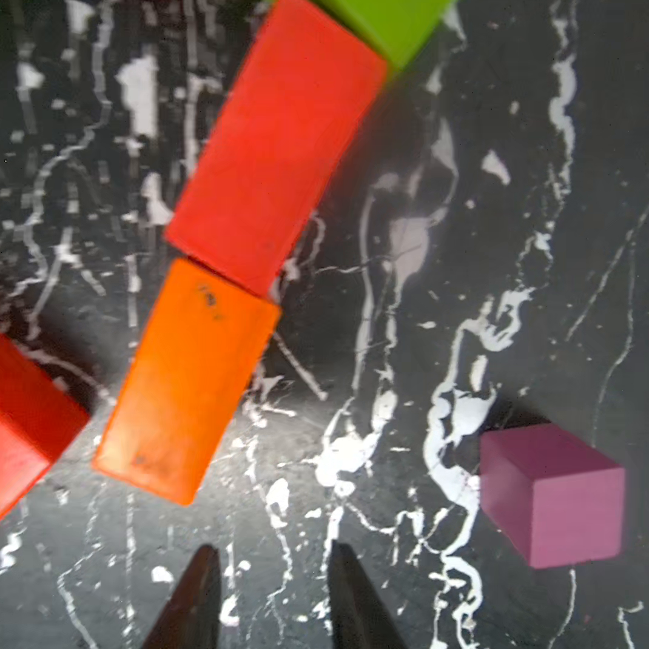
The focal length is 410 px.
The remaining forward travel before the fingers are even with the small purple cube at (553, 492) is 1.1 inches.
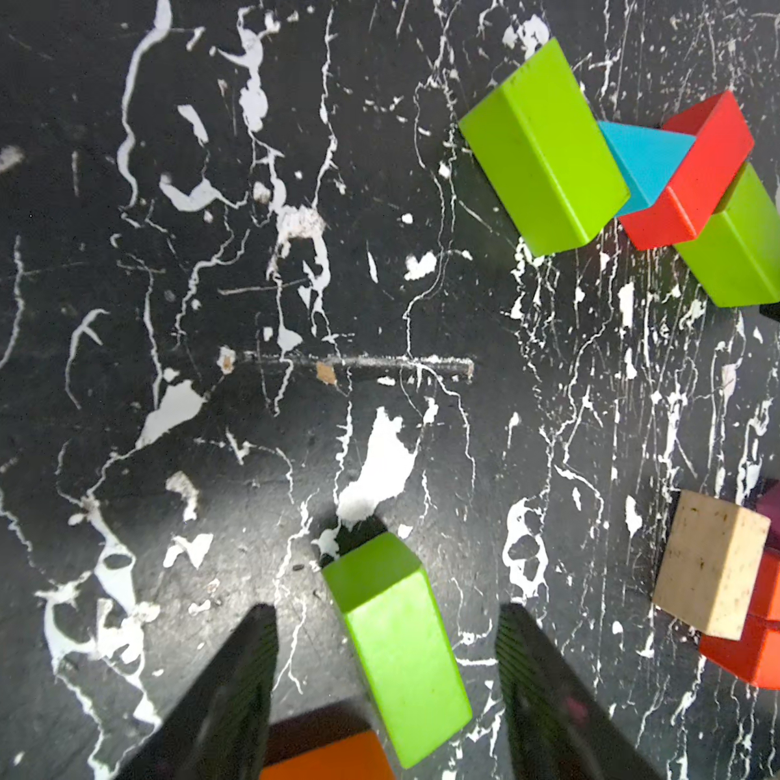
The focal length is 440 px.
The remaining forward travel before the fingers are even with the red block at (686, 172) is 5.1 inches.
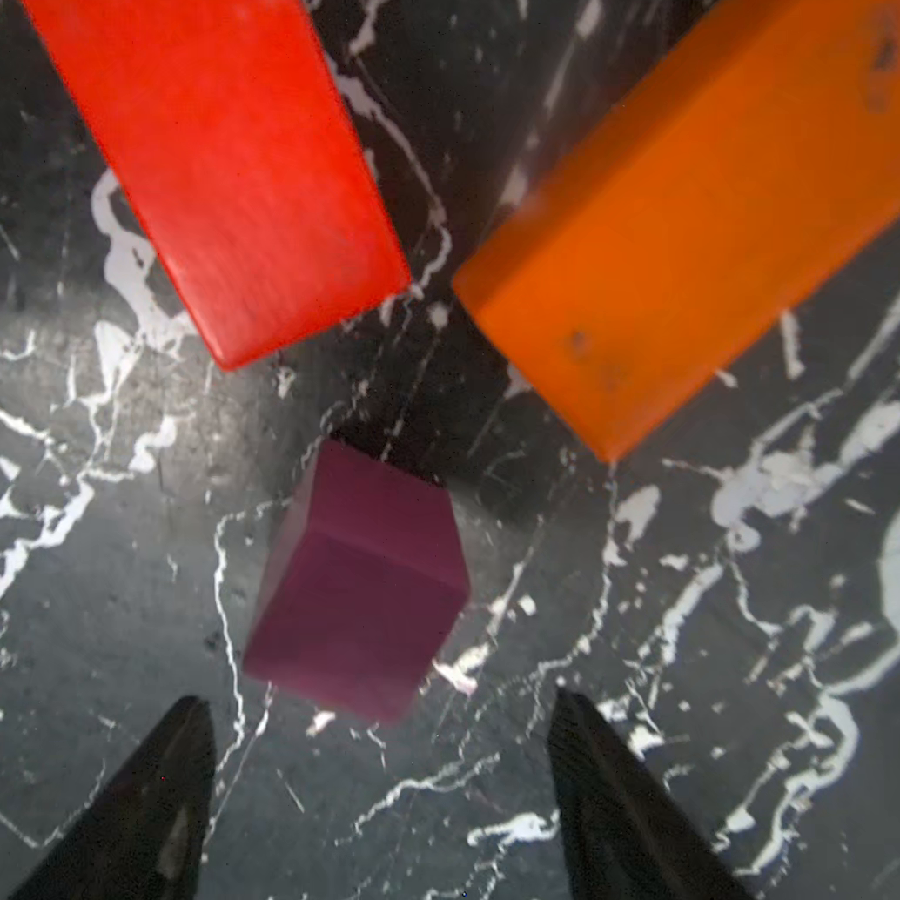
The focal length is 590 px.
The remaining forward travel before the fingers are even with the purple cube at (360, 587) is 0.3 inches.
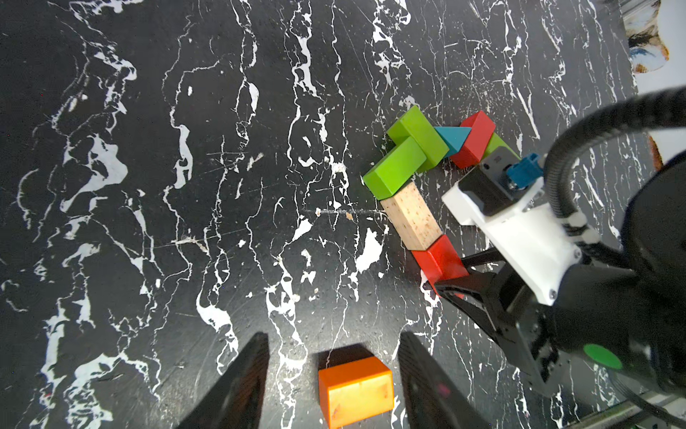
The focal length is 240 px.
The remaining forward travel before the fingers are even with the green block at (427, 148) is 7.4 inches.
